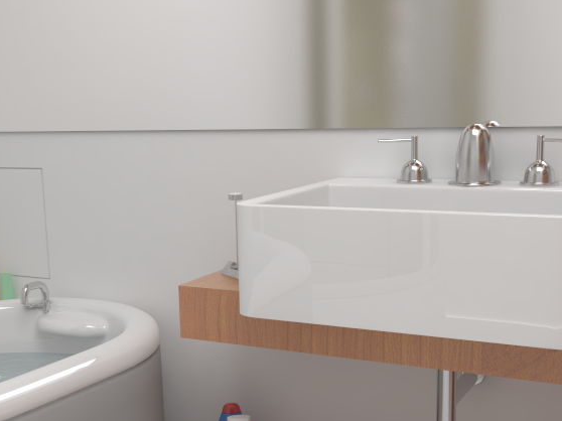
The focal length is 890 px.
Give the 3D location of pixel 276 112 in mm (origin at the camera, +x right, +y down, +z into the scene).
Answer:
(-12, -242, 2239)

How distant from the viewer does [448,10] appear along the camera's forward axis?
6.64 ft

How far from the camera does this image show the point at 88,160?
2.53 meters

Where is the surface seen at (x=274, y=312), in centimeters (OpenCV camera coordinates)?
(-1, 19, 169)

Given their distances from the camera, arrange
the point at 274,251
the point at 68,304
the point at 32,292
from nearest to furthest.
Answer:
the point at 274,251, the point at 68,304, the point at 32,292

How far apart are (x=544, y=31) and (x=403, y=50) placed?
1.01 ft

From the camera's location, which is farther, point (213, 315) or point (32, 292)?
point (32, 292)

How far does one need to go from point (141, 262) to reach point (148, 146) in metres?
0.33

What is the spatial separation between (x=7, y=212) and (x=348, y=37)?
1206 millimetres

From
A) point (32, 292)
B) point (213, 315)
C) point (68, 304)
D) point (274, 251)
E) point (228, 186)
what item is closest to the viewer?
point (274, 251)

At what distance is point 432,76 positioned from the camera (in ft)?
6.74

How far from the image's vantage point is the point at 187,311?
6.59ft

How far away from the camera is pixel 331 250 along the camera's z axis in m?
1.62

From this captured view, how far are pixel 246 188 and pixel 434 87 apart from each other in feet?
1.80

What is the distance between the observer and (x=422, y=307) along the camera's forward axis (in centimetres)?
156

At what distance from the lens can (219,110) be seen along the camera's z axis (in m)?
2.31

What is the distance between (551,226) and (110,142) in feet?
4.56

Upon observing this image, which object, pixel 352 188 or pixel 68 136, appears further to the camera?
pixel 68 136

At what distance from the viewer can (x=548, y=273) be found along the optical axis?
1.46 metres

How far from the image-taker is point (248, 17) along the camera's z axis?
2.24m

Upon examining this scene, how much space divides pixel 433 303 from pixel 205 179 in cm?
96

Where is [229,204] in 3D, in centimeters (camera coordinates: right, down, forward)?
(-14, -1, 234)

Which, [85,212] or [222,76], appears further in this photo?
[85,212]
